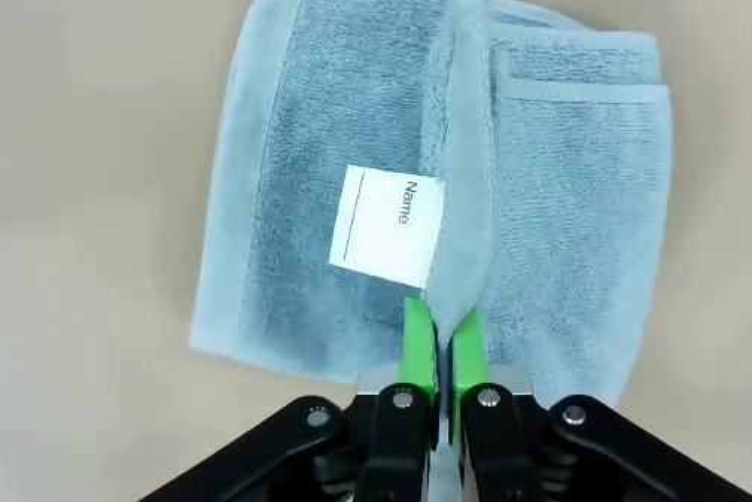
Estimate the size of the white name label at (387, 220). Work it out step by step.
Physical size ≈ 2.8 cm
Edges: (377, 276), (397, 173)
Apparent size = √((397 − 377)² + (276 − 173)²) = 105 px
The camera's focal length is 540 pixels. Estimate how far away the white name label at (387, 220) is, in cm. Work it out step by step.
Distance from the camera = focal length × physical size ÷ apparent size = 540 × 2.8 ÷ 105 = 14.4 cm
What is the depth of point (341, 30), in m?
0.211
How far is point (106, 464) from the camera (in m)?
0.227
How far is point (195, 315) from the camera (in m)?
0.211
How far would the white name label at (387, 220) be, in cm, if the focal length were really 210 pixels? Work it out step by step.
Distance from the camera = focal length × physical size ÷ apparent size = 210 × 2.8 ÷ 105 = 5.6 cm
